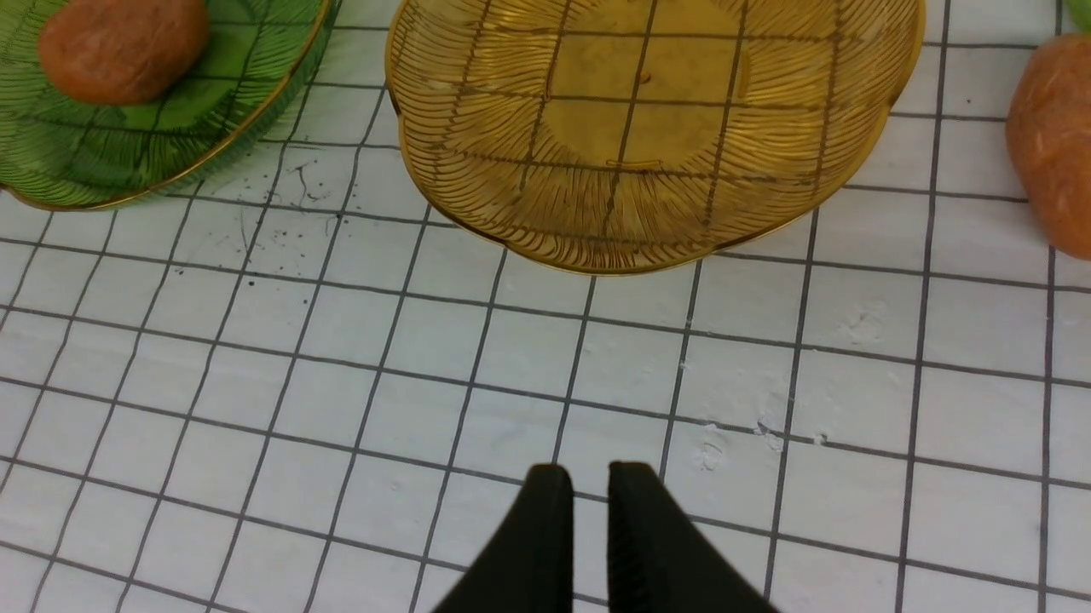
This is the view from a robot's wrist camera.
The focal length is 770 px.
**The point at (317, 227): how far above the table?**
Relative to the table, the height of the point at (317, 227) is 0 mm.

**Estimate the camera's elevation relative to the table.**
The lens's height over the table is 336 mm.

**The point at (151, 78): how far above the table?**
Relative to the table, the height of the point at (151, 78) is 30 mm.

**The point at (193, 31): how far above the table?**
Measured up from the table, the point at (193, 31) is at 27 mm.

